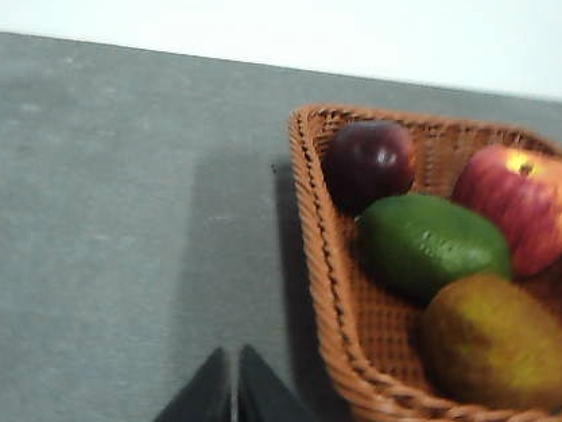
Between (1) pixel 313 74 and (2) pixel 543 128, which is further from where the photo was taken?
(1) pixel 313 74

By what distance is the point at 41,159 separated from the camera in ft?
1.421

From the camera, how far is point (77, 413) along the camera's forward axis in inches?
9.86

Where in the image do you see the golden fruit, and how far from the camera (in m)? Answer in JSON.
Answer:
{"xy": [502, 341], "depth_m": 0.261}

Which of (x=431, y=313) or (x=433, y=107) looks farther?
(x=433, y=107)

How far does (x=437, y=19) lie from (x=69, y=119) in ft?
1.415

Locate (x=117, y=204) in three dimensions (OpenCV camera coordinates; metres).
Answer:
(-0.108, -0.005, 0.399)

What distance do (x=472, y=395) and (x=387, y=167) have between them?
167 mm

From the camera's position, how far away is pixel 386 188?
39.8cm

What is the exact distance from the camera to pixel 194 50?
0.707 meters

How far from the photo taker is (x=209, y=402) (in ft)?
0.317

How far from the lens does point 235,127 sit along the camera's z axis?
54.8 centimetres

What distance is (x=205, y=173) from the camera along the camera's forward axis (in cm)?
45.9

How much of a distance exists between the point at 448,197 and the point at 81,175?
0.267 metres

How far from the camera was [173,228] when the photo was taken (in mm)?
386

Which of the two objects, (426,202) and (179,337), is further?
(426,202)

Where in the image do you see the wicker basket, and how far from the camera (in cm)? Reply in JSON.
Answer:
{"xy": [334, 298], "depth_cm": 25.4}

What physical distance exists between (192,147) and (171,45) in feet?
0.836

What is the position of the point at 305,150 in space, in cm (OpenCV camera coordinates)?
(1.5, -3.7, 37.9)
